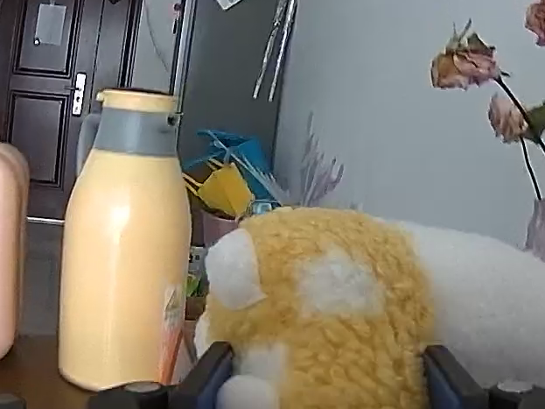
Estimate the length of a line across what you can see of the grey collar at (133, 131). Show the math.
Actual size ~ 8.5 cm
Edges: (96, 129), (177, 135)
Size in pixels = sqrt((177 - 96)**2 + (135 - 129)**2) = 81 px
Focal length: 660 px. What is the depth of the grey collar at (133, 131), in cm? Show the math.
Depth = focal length * actual size / size in pixels = 660 * 8.5 / 81 = 69.3 cm
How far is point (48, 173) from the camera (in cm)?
457.2
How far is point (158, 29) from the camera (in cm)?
466.4
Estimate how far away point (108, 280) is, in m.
0.629
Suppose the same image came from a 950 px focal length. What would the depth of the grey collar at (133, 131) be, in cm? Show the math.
Depth = focal length * actual size / size in pixels = 950 * 8.5 / 81 = 99.7 cm
